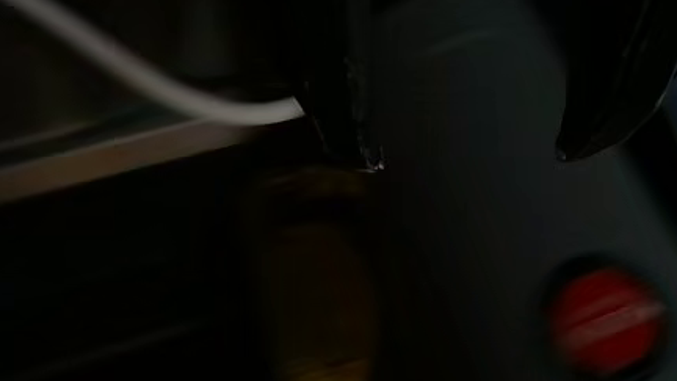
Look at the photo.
width across the red button near x=604, y=322: 43 mm
sensor-to-tall grey canister near x=539, y=328 distance: 215 mm
